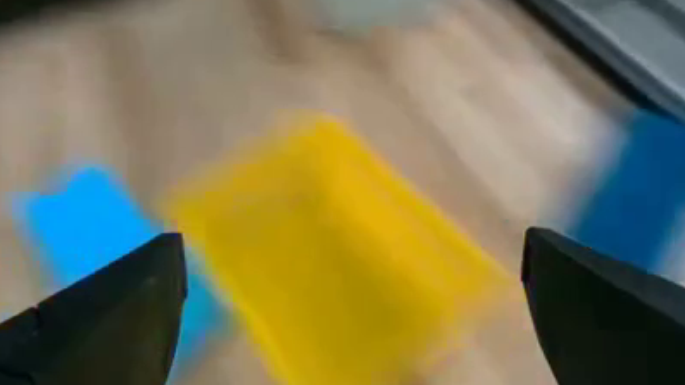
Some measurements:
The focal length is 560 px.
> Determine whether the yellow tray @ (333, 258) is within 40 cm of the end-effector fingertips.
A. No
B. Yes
B
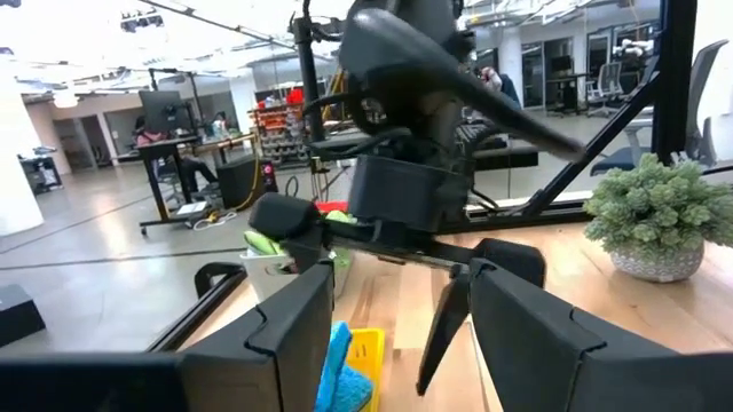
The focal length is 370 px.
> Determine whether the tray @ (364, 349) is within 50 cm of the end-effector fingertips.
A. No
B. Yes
B
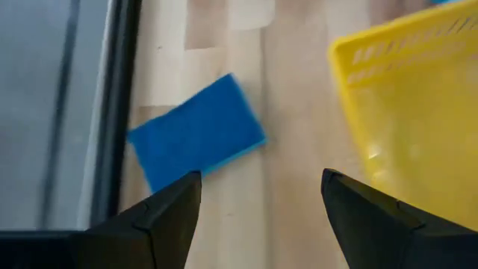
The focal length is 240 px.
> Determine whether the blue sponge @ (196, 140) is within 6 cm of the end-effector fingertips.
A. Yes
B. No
B
